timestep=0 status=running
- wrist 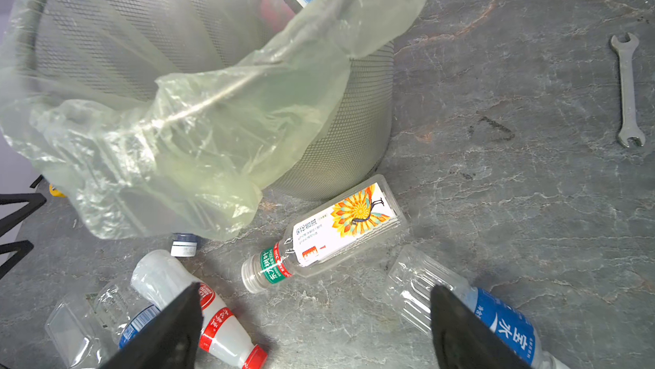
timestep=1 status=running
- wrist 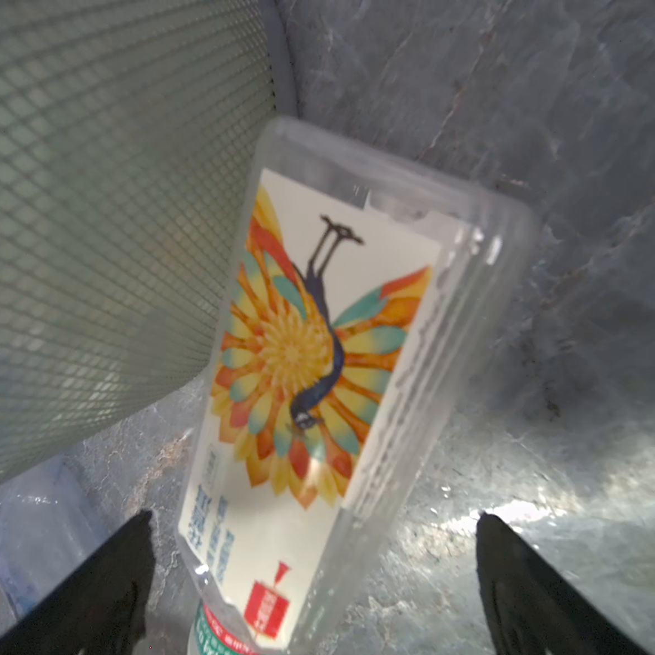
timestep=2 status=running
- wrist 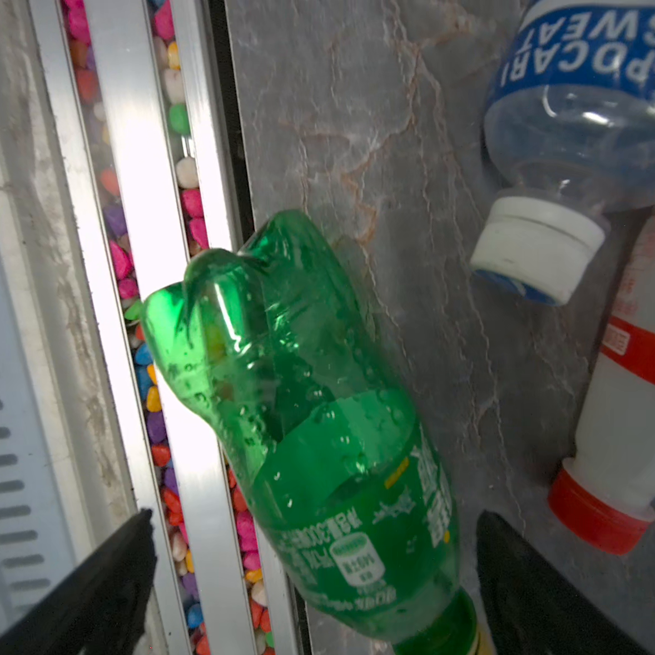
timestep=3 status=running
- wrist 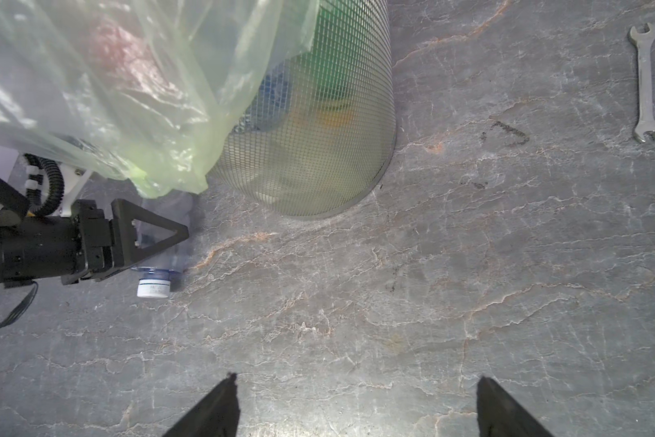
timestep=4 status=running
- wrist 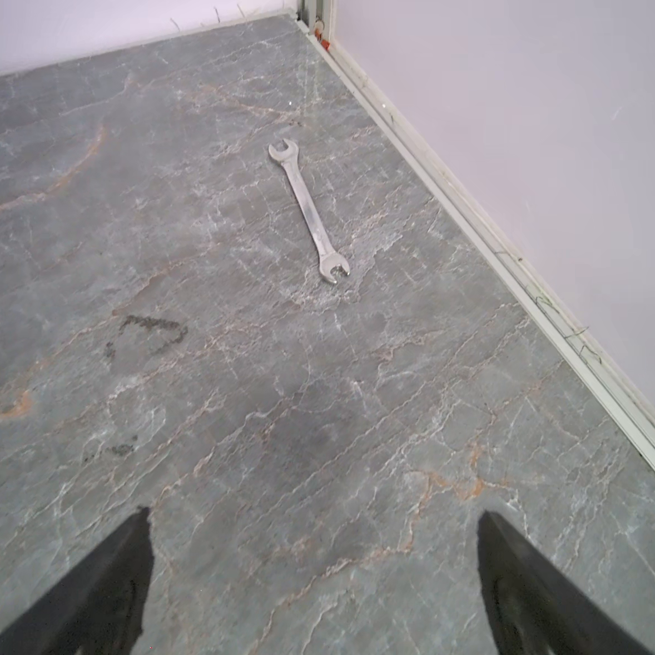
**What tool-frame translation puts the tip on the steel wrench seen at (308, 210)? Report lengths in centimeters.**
left 0.0; up 3.0; forward 22.8

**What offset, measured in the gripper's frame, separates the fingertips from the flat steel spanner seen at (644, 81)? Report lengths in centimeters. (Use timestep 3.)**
right 30.6; up 9.4; forward 26.2

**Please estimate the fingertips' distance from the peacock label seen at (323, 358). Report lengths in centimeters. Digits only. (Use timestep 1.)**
5.0

